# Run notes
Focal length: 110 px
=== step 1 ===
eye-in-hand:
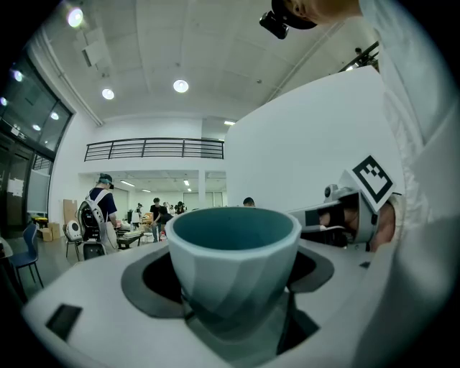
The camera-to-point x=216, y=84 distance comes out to 12.3 ft.
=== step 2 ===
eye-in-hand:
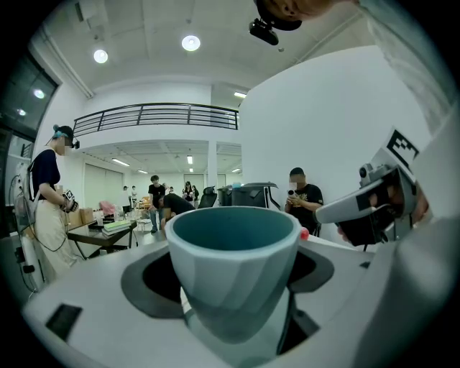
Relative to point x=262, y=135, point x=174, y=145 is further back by 3.7 ft.
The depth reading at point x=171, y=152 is 12.2 ft.
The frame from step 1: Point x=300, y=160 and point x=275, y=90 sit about 16.7 ft from each other.
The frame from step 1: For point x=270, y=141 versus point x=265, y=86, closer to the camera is point x=270, y=141.
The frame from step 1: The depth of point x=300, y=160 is 3.8 ft.
